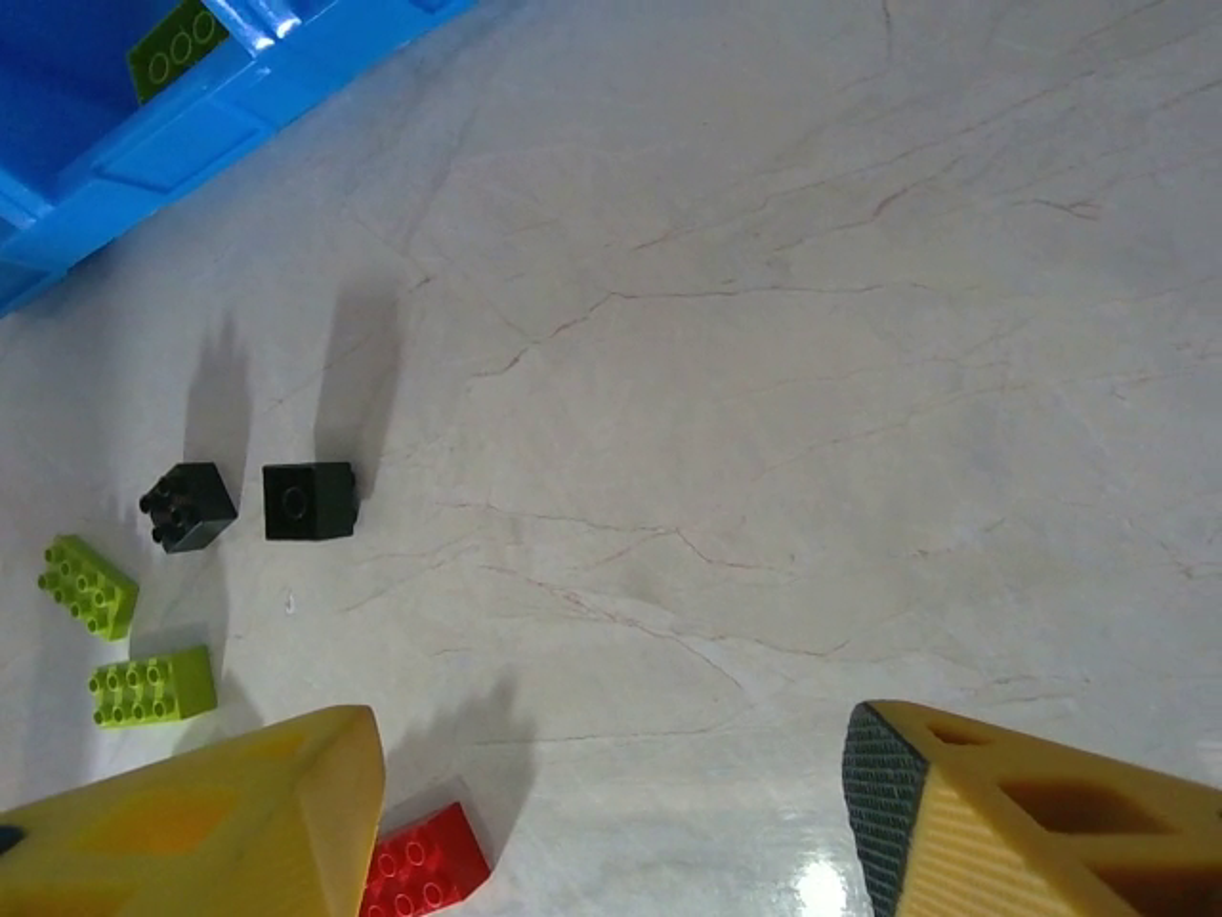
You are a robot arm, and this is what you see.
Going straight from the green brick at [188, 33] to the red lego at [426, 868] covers 36.7 cm.
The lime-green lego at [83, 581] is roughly 3.0 cm across.
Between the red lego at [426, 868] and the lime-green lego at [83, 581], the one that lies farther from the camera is the lime-green lego.
